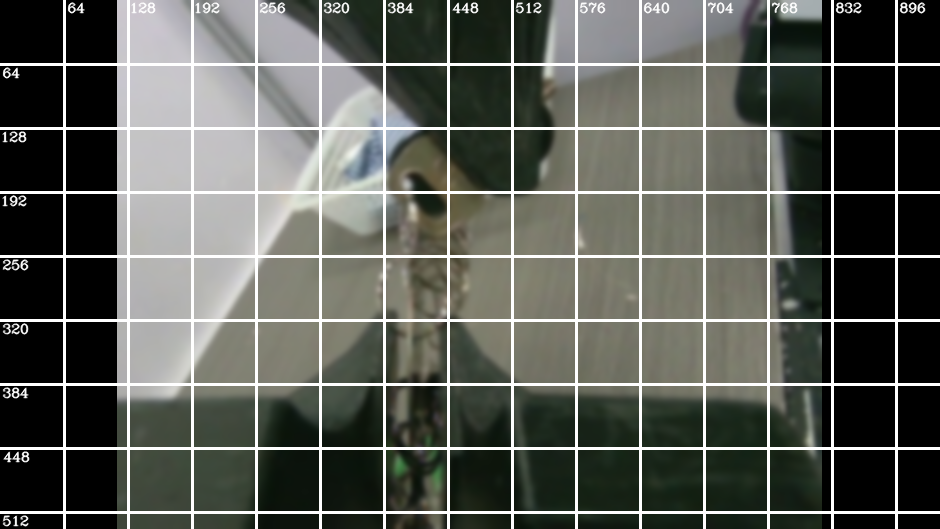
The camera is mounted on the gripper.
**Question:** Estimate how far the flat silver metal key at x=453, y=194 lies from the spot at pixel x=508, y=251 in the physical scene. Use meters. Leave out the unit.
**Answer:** 0.379

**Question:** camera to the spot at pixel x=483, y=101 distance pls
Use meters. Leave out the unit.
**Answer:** 0.115

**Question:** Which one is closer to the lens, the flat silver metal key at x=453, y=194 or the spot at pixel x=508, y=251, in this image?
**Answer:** flat silver metal key at x=453, y=194

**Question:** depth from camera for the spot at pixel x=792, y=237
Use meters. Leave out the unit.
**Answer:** 0.362

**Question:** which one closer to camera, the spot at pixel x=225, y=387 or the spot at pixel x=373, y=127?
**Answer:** spot at pixel x=225, y=387

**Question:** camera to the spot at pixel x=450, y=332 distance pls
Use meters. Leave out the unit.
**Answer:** 0.122

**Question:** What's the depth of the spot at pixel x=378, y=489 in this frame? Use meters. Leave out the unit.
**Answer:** 0.080

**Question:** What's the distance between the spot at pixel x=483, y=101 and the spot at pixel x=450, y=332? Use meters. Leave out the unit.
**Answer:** 0.057

